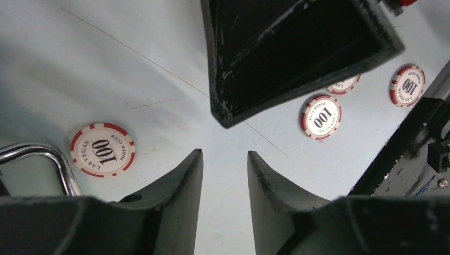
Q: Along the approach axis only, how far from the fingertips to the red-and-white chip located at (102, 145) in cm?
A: ~1.0 centimetres
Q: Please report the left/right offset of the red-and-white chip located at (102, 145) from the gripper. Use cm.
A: left 8.4 centimetres
